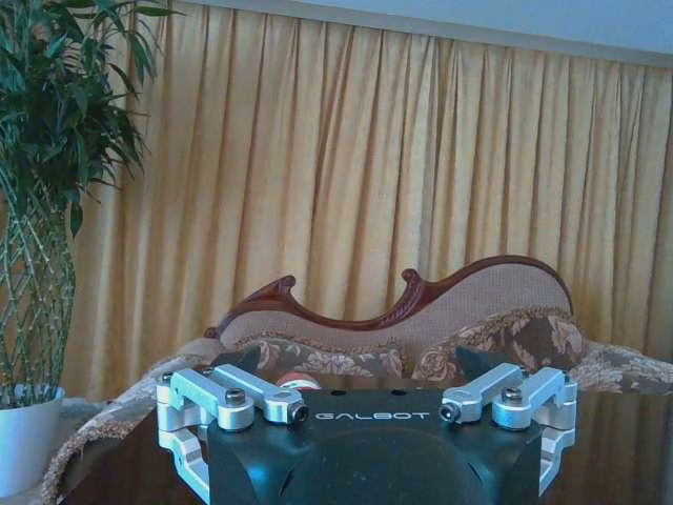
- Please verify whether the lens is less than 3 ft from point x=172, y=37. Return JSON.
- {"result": false}
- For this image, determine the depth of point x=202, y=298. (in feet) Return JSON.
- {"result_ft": 7.8}
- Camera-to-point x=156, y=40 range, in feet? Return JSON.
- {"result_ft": 7.6}
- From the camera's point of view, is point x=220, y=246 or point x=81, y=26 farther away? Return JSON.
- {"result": "point x=220, y=246"}
